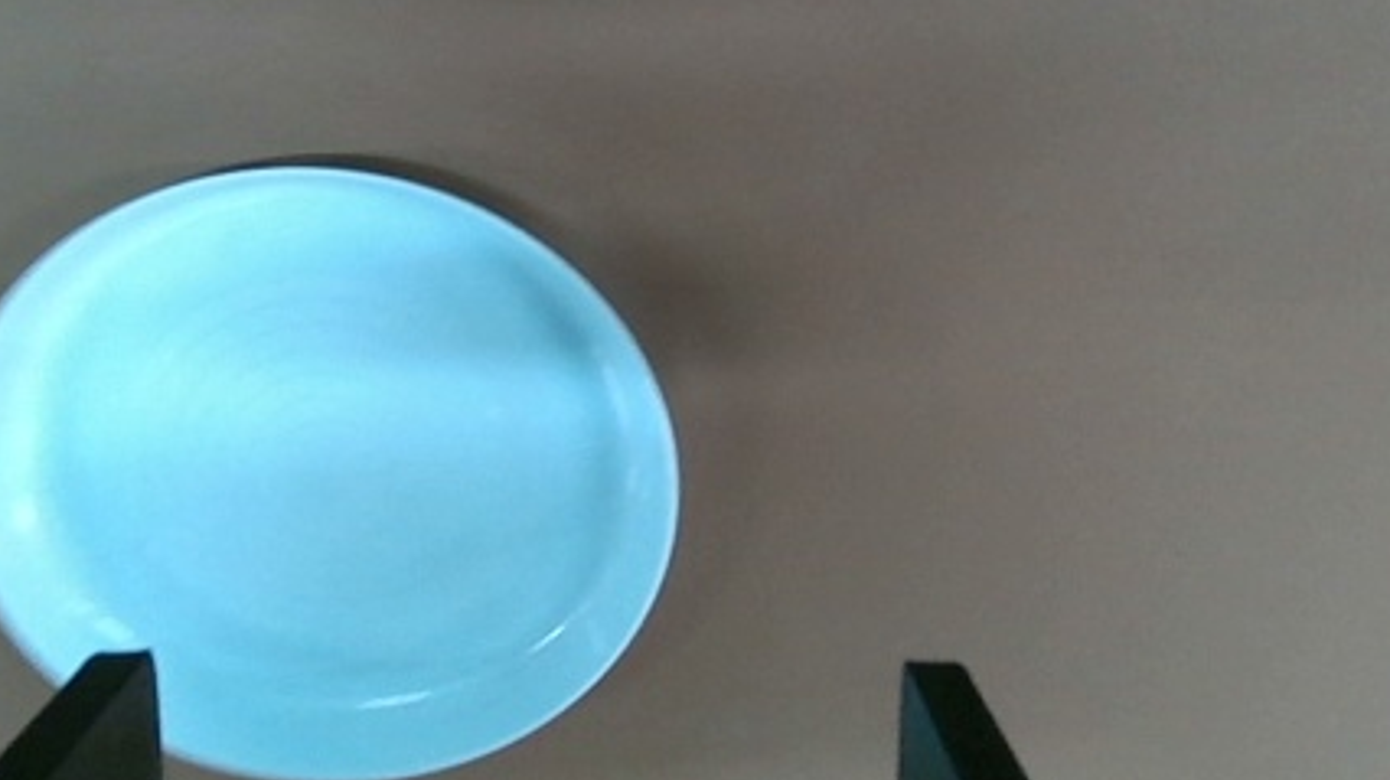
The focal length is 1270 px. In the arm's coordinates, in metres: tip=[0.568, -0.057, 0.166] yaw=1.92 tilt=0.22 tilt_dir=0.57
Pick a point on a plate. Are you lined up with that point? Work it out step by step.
Plate: pixel (301, 432)
Where the gripper would land: (540, 262)
Offset right in the image: about -0.066 m
Offset up in the image: about -0.050 m
Image right, in the arm's axes = (cos(yaw), sin(yaw)) = (cos(1.92), sin(1.92)) = (-0.342, 0.940)
Image up, in the arm's axes = (-sin(yaw), cos(yaw)) = (-0.940, -0.342)
Move = offset right * image right + offset up * image up = -0.066 * (-0.342, 0.940) + (-0.050) * (-0.940, -0.342) = (0.070, -0.045) m
Goal = tip + move = (0.568, -0.057) + (0.070, -0.045) = (0.638, -0.102) m
Length of the move = sqrt(0.070^2 + (-0.045)^2) = 0.083 m
Lined up (within 0.02 m)? 0.083 >= 0.02, so no
